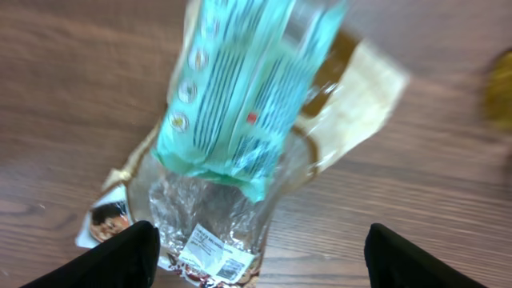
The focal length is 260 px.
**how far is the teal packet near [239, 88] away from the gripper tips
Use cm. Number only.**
8.1

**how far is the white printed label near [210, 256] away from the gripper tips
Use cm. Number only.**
11.2

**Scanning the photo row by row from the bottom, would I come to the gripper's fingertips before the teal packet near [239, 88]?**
yes

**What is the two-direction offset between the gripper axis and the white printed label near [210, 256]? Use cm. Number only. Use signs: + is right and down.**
(-3.4, 8.6)

